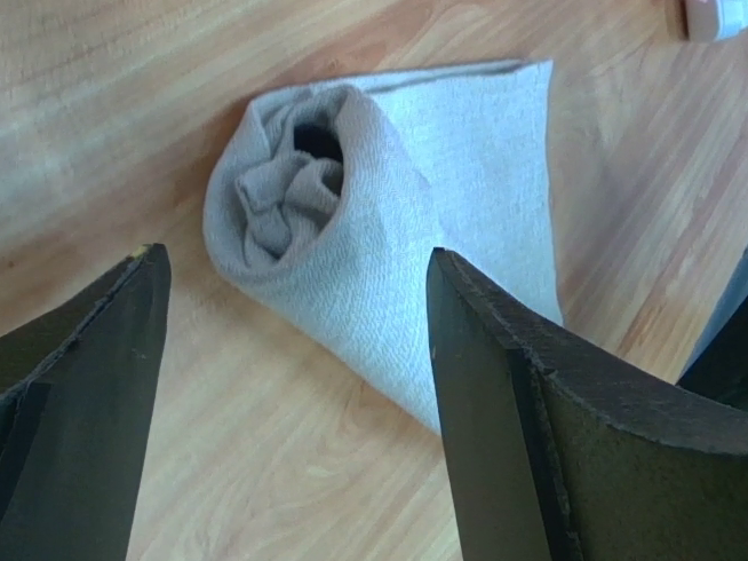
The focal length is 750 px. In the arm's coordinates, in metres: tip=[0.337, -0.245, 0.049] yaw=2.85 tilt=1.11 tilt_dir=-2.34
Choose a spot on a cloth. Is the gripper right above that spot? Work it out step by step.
Cloth: pixel (379, 167)
Where the gripper would land: (200, 261)
Offset right in the picture ≈ 0.040 m
Offset up in the picture ≈ 0.023 m
Picture right, in the arm's axes = (cos(yaw), sin(yaw)) = (cos(2.85), sin(2.85)) = (-0.958, 0.287)
Picture up, in the arm's axes = (-sin(yaw), cos(yaw)) = (-0.287, -0.958)
Move = offset right * picture right + offset up * picture up = 0.040 * (-0.958, 0.287) + 0.023 * (-0.287, -0.958) = (-0.045, -0.011) m
Target = tip + move = (0.337, -0.245) + (-0.045, -0.011) = (0.292, -0.256) m
Length of the move = sqrt((-0.045)^2 + (-0.011)^2) = 0.046 m
Lined up (within 0.02 m)? 0.046 >= 0.02, so no
